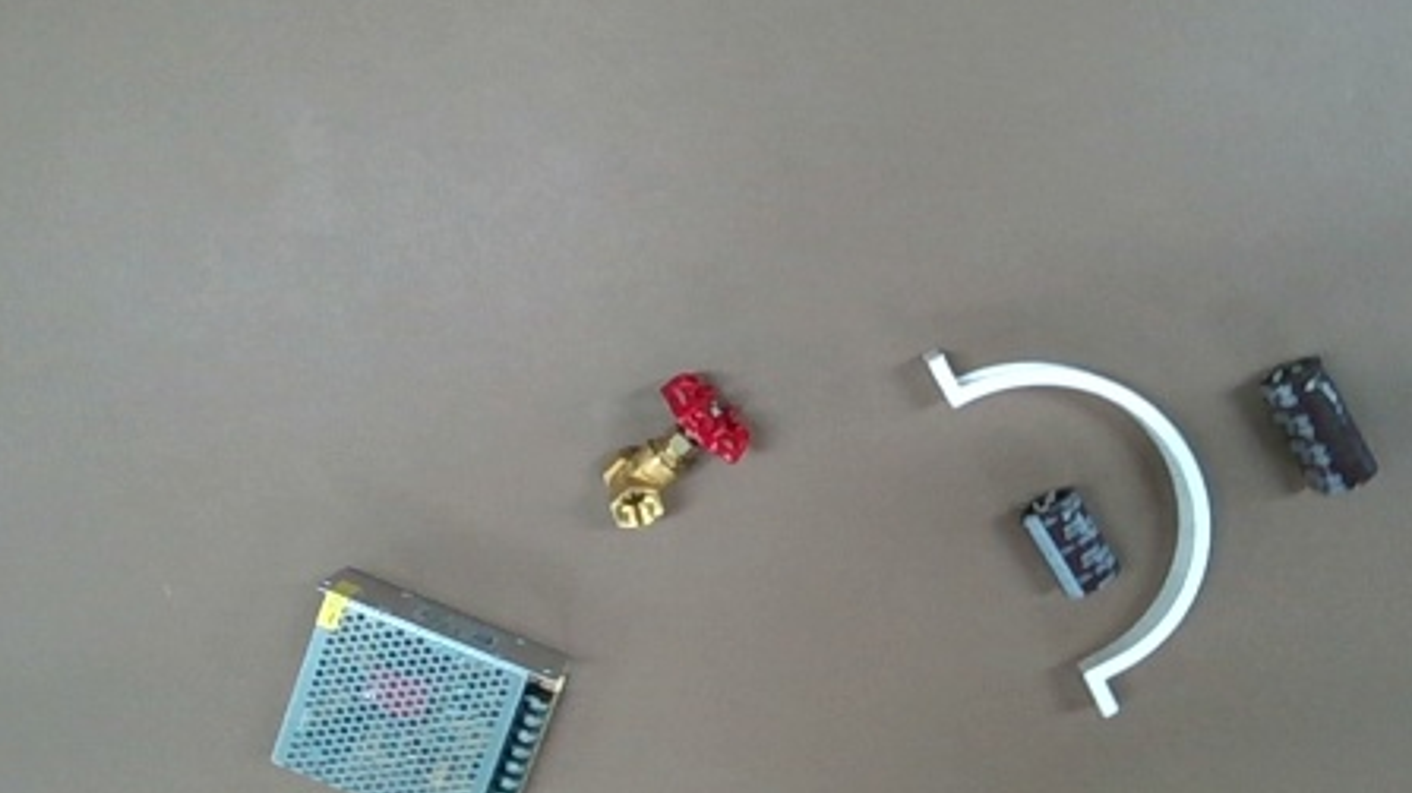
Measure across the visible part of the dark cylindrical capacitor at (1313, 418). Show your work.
Physical span: about 6.5 cm
Edges: (1285, 365), (1350, 488)
Span in the image = sqrt((1350 - 1285)^2 + (488 - 365)^2) = 139 px
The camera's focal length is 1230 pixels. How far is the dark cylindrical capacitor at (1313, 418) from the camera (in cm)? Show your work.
Distance = focal length * physical span / span in the image = 1230 * 6.5 / 139 = 57.5 cm
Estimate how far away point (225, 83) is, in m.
0.612
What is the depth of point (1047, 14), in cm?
57.6
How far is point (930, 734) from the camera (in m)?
0.631
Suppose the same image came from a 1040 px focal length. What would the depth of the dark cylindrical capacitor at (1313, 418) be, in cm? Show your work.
Distance = focal length * physical span / span in the image = 1040 * 6.5 / 139 = 48.6 cm
